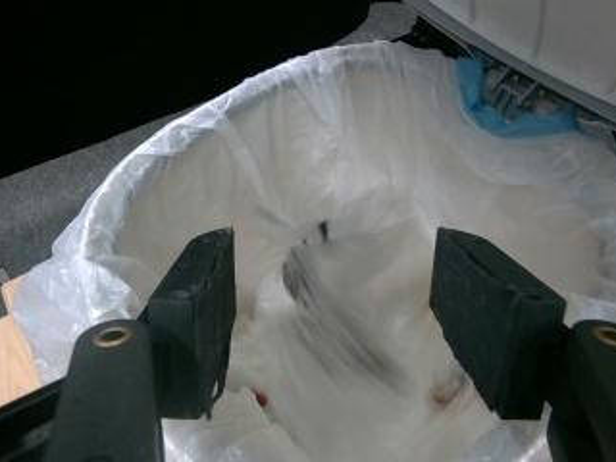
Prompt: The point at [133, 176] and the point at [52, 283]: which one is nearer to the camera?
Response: the point at [52, 283]

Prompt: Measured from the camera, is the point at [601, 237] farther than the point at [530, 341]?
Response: yes

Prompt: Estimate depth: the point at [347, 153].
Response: 26.6 centimeters

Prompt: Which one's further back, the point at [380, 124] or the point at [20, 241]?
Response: the point at [20, 241]

